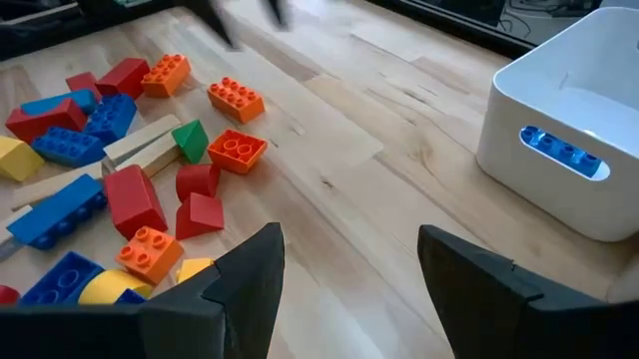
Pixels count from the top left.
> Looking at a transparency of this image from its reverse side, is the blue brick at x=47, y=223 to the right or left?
right
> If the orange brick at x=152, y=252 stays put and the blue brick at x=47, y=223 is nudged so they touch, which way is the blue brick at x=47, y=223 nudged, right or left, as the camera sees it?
right
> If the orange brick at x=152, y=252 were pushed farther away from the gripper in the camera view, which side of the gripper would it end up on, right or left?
left
